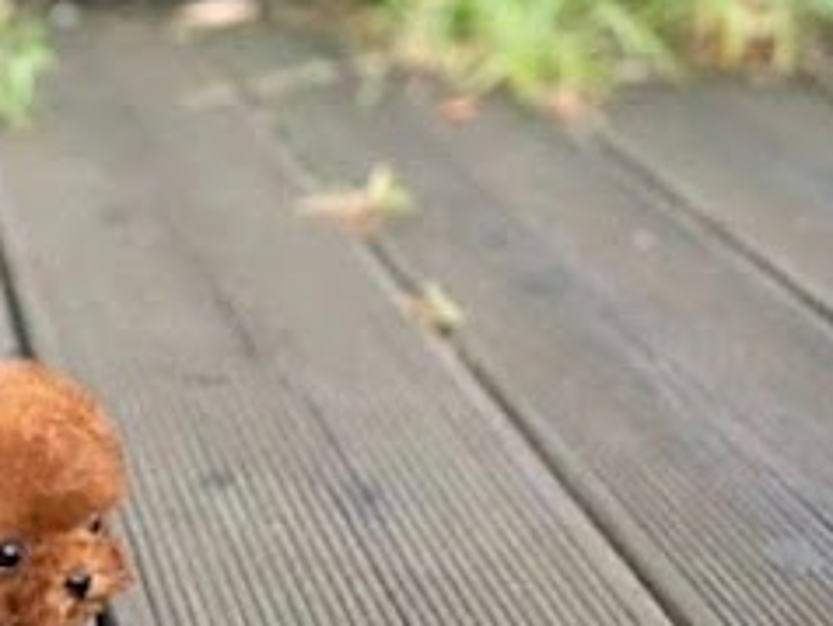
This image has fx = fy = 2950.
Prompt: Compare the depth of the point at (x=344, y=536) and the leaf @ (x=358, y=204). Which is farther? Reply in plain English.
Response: My answer is the leaf @ (x=358, y=204).

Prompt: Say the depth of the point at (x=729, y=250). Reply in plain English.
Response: Maybe 133.4 centimeters.

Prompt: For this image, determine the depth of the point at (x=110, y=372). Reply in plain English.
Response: Roughly 118.7 centimeters.

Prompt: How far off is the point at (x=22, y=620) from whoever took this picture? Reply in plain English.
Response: The point at (x=22, y=620) sits about 86.5 centimeters away.

